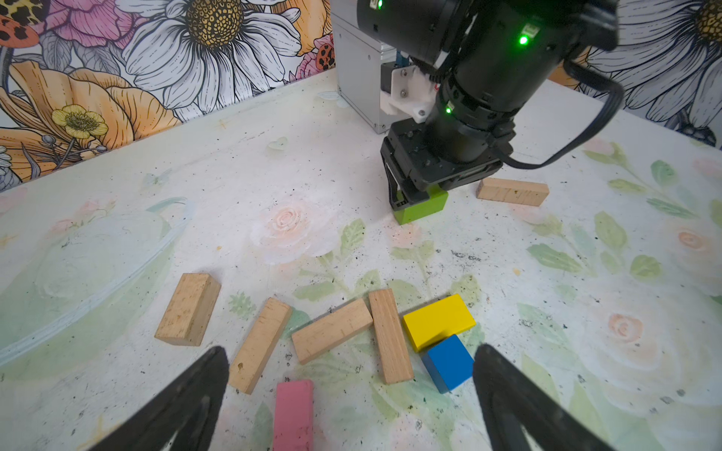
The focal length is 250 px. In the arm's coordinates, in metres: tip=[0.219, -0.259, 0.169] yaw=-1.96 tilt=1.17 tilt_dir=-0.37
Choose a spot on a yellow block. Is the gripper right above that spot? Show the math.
Yellow block: at (445, 318)
Going straight down, the gripper lands at: (361, 409)
Gap right in the image: about 0.081 m
Gap up in the image: about 0.061 m
Image right, in the arm's axes = (cos(yaw), sin(yaw)) = (cos(-1.96), sin(-1.96)) = (-0.379, -0.925)
Image up, in the arm's axes = (-sin(yaw), cos(yaw)) = (0.925, -0.379)
Move = gap right * image right + gap up * image up = 0.081 * (-0.379, -0.925) + 0.061 * (0.925, -0.379) = (0.026, -0.098) m
New position = tip + move = (0.219, -0.259) + (0.026, -0.098) = (0.245, -0.357) m
Distance to move = sqrt(0.026^2 + (-0.098)^2) = 0.101 m
Lined up (within 0.02 m)? 0.101 >= 0.02, so no
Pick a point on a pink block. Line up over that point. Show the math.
Pink block: at (294, 393)
Going straight down, the gripper lands at: (361, 409)
Gap right in the image: about -0.054 m
Gap up in the image: about 0.009 m
Image right, in the arm's axes = (cos(yaw), sin(yaw)) = (cos(-1.96), sin(-1.96)) = (-0.379, -0.925)
Image up, in the arm's axes = (-sin(yaw), cos(yaw)) = (0.925, -0.379)
Move = gap right * image right + gap up * image up = -0.054 * (-0.379, -0.925) + 0.009 * (0.925, -0.379) = (0.029, 0.047) m
New position = tip + move = (0.219, -0.259) + (0.029, 0.047) = (0.248, -0.212) m
Distance to move = sqrt(0.029^2 + 0.047^2) = 0.055 m
Lined up before the move (within 0.02 m)? 0.055 >= 0.02, so no
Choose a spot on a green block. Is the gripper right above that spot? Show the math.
Green block: at (407, 215)
Going straight down, the gripper lands at: (361, 409)
Gap right in the image: about 0.061 m
Gap up in the image: about 0.174 m
Image right, in the arm's axes = (cos(yaw), sin(yaw)) = (cos(-1.96), sin(-1.96)) = (-0.379, -0.925)
Image up, in the arm's axes = (-sin(yaw), cos(yaw)) = (0.925, -0.379)
Move = gap right * image right + gap up * image up = 0.061 * (-0.379, -0.925) + 0.174 * (0.925, -0.379) = (0.138, -0.122) m
New position = tip + move = (0.219, -0.259) + (0.138, -0.122) = (0.357, -0.381) m
Distance to move = sqrt(0.138^2 + (-0.122)^2) = 0.184 m
Lined up (within 0.02 m)? 0.184 >= 0.02, so no
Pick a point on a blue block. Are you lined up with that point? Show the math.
Blue block: at (447, 360)
Going straight down, the gripper lands at: (361, 409)
Gap right in the image: about 0.071 m
Gap up in the image: about 0.026 m
Image right, in the arm's axes = (cos(yaw), sin(yaw)) = (cos(-1.96), sin(-1.96)) = (-0.379, -0.925)
Image up, in the arm's axes = (-sin(yaw), cos(yaw)) = (0.925, -0.379)
Move = gap right * image right + gap up * image up = 0.071 * (-0.379, -0.925) + 0.026 * (0.925, -0.379) = (-0.003, -0.076) m
New position = tip + move = (0.219, -0.259) + (-0.003, -0.076) = (0.216, -0.335) m
Distance to move = sqrt((-0.003)^2 + (-0.076)^2) = 0.076 m
Lined up (within 0.02 m)? 0.076 >= 0.02, so no
